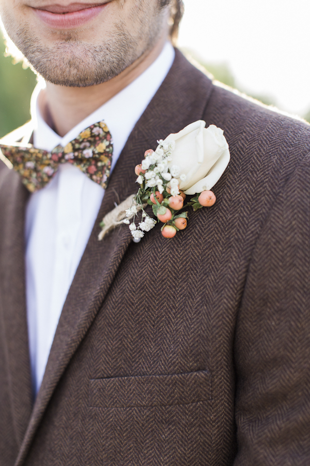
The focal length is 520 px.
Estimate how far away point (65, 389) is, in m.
0.433
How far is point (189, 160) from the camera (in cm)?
38.7
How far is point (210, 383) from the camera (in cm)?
39.5
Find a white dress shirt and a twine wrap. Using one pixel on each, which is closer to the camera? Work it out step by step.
White dress shirt: at (72, 210), depth ≈ 49.9 cm
Twine wrap: at (118, 216), depth ≈ 42.5 cm
Compare the depths: 42.5 < 49.9
Closer: twine wrap
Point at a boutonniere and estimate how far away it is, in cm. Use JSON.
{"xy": [174, 180], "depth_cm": 38.5}
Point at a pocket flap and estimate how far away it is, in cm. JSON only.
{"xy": [151, 390], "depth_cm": 40.4}
